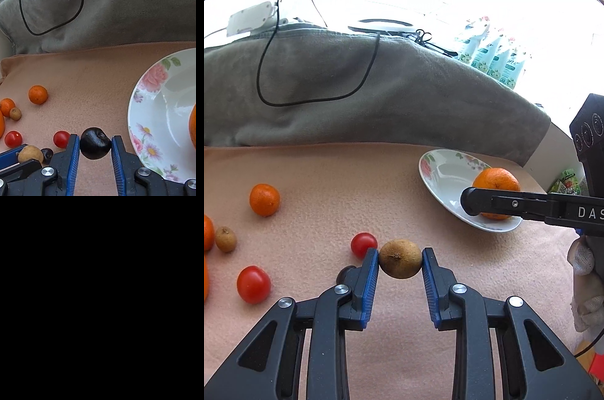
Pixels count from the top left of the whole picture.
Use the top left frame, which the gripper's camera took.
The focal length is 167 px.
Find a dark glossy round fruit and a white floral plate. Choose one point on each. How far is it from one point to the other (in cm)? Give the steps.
Dark glossy round fruit: pixel (95, 143), depth ≈ 11.6 cm
White floral plate: pixel (171, 95), depth ≈ 18.7 cm
Difference in the image plane ≈ 10.0 cm
Depth difference = 18.7 − 11.6 = 7.1 cm
Distance = √(difference in the image plane² + depth difference²) = √(10.0² + 7.1²) = 12.3 cm
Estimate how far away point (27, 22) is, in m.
0.335
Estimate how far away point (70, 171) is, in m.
0.079
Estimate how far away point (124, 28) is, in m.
0.239
